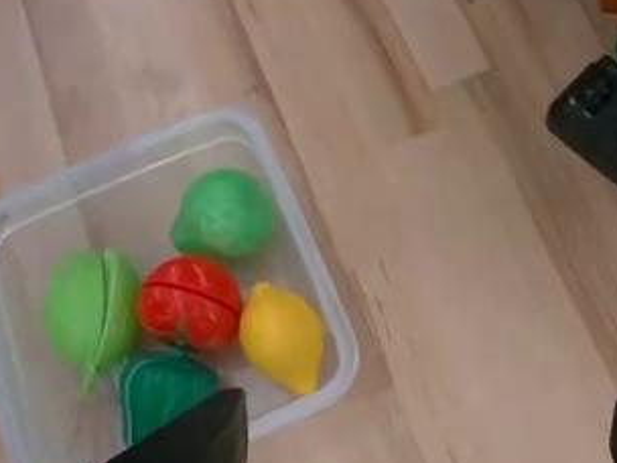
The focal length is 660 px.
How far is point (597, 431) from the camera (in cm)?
35.3
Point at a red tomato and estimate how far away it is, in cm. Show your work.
Pixel: (191, 301)
Opposite edges: (145, 284), (239, 316)
Size in the image = √((239 - 145)² + (316 - 284)²) = 99 px
Actual size ≈ 4.9 cm
Distance from the camera = focal length · actual size / size in the image = 660 · 4.9 / 99 = 32.7 cm
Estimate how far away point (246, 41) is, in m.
0.44
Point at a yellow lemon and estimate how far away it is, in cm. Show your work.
Pixel: (281, 327)
Opposite edges: (268, 376), (302, 296)
Size in the image = √((302 - 268)² + (376 - 296)²) = 87 px
Actual size ≈ 4.5 cm
Distance from the camera = focal length · actual size / size in the image = 660 · 4.5 / 87 = 34.1 cm
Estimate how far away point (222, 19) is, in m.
0.45
